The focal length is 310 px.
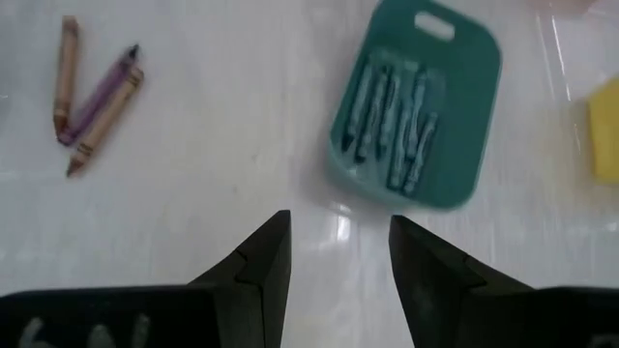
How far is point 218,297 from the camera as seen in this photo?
0.041m

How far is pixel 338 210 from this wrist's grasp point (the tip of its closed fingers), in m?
0.139

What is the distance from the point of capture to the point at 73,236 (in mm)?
210

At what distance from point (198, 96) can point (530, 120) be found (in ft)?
1.020

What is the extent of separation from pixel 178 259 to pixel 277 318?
0.541 feet

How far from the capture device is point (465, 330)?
62mm

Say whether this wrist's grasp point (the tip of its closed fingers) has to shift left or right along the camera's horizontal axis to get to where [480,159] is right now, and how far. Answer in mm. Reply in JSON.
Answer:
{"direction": "right", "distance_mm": 102}

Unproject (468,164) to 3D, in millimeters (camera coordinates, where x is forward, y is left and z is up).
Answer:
(216, -109, 7)

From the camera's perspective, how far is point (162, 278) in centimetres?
21.4

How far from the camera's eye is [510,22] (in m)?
0.324

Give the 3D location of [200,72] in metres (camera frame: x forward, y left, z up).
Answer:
(0.251, 0.091, 0.084)

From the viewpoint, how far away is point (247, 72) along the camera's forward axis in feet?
0.846

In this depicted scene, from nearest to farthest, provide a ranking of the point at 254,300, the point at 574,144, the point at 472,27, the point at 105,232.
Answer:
1. the point at 254,300
2. the point at 105,232
3. the point at 472,27
4. the point at 574,144

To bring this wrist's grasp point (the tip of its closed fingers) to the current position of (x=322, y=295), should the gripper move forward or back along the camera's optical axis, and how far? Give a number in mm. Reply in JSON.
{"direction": "forward", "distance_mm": 123}

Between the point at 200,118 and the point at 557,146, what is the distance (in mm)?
335

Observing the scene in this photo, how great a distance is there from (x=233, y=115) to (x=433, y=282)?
21.1 cm

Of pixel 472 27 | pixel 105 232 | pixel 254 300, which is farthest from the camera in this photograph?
pixel 472 27

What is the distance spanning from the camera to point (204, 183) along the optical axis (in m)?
0.233

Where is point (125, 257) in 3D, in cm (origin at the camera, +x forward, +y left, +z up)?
(21.3, 12.9, -5.7)

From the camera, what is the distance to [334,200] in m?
0.248

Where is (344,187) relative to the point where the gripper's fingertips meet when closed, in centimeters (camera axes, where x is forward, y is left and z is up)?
(13.4, -1.5, 0.9)

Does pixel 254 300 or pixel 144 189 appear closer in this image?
pixel 254 300

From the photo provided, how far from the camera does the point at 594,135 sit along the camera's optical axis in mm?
306

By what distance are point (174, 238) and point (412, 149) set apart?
0.198m

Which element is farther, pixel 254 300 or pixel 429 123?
pixel 429 123

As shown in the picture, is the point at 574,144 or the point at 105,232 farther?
the point at 574,144

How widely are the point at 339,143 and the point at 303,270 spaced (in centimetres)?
10.4
